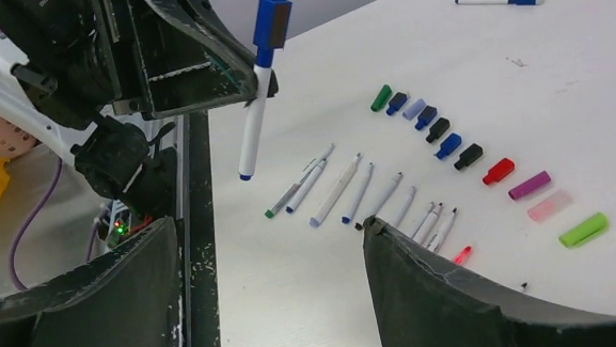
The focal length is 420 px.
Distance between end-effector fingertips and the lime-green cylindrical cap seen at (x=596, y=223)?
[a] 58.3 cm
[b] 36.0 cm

[b]

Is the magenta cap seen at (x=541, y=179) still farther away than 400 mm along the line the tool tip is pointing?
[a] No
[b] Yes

[a]

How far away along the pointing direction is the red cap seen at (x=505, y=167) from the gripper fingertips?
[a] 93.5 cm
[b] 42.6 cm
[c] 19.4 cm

[c]

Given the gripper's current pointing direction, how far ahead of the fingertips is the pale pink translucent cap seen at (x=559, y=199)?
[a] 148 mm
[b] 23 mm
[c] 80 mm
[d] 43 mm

[a]

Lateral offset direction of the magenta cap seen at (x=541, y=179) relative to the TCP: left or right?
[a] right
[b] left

[a]

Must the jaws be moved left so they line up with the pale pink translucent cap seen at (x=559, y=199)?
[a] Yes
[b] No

[b]

